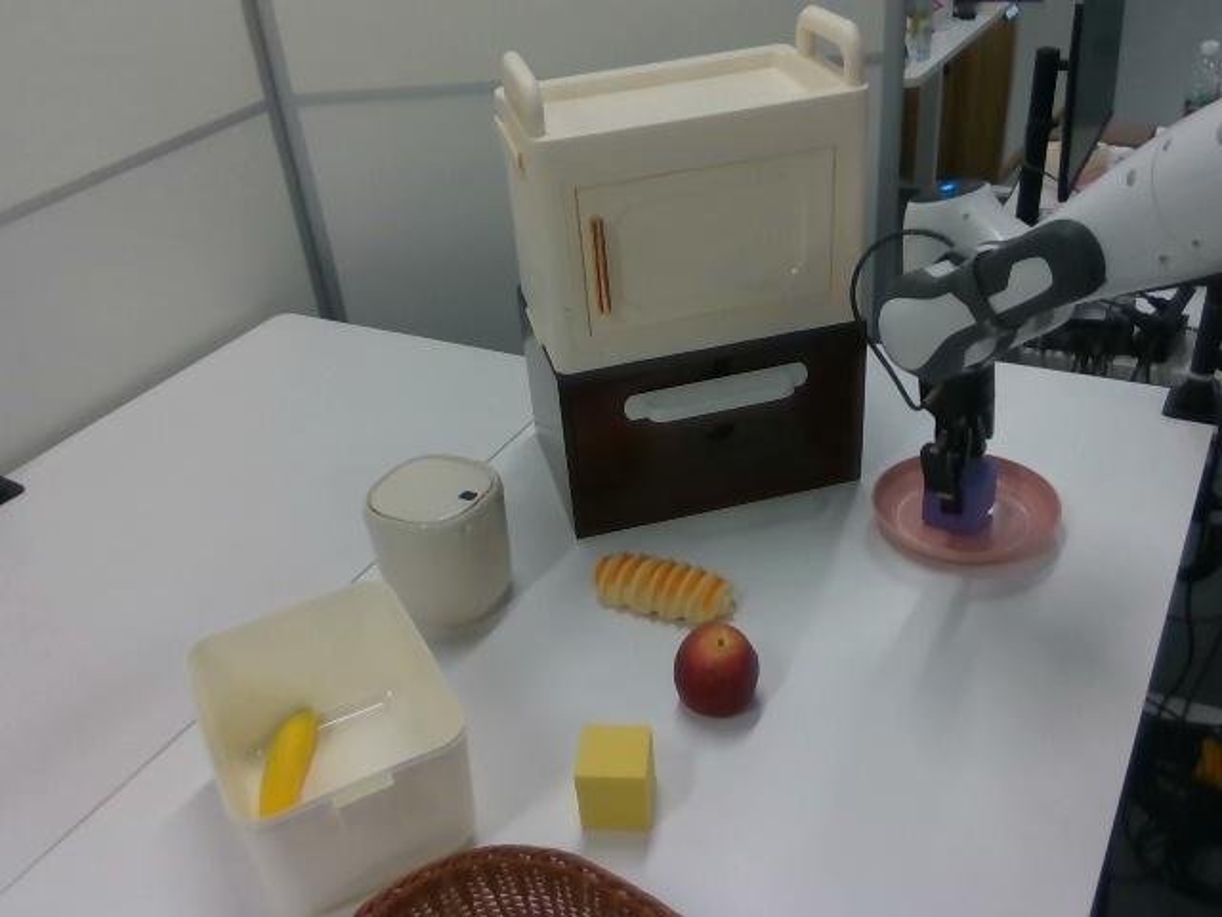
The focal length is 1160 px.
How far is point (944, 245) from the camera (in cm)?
107.8
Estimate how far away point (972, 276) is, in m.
0.93
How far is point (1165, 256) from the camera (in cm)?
80.8
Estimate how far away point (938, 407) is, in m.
1.19
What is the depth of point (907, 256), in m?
1.11
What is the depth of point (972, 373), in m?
1.17
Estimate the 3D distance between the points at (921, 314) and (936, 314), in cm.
1.7
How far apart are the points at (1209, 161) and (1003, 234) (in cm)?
29.5
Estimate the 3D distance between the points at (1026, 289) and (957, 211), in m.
0.20
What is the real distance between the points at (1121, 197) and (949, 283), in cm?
16.3
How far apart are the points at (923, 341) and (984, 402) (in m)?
0.21
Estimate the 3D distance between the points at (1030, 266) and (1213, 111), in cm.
16.3
